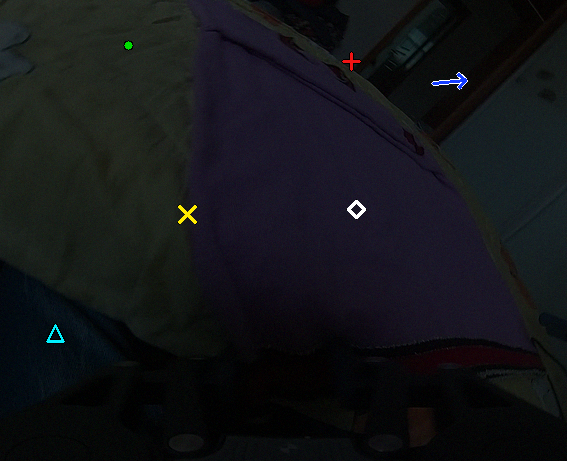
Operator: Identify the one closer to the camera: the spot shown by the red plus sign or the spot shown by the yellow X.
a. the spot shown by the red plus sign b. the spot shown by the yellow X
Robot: b.
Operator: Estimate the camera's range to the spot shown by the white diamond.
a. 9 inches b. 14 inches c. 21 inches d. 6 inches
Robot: a.
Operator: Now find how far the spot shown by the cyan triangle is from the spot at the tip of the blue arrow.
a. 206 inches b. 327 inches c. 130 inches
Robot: c.
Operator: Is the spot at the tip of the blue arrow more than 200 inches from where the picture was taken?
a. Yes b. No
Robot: b.
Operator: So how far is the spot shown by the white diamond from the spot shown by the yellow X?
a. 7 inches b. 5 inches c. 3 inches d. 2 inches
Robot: b.
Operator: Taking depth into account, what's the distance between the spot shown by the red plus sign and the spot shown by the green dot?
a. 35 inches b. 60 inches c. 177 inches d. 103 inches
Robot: d.
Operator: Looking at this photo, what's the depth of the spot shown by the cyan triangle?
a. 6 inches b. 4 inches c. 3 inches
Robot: b.
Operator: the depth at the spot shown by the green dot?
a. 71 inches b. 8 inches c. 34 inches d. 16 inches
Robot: b.
